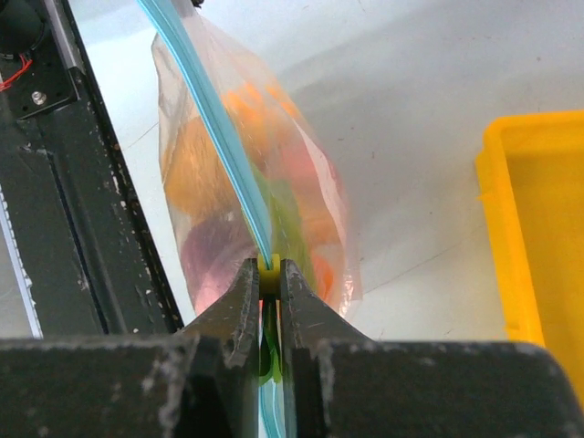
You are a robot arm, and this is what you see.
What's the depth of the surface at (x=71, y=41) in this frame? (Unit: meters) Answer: 0.440
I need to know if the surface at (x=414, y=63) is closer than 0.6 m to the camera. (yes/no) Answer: Yes.
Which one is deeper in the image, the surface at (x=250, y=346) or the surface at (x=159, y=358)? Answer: surface at (x=250, y=346)
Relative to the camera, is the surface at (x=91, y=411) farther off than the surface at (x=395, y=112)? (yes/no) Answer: No.
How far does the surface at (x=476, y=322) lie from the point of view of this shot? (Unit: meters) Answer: 0.379
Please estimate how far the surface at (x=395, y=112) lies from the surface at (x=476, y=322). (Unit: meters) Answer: 0.226
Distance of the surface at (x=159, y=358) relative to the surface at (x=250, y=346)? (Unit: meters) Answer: 0.041
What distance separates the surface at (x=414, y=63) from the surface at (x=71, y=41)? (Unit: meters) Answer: 0.391
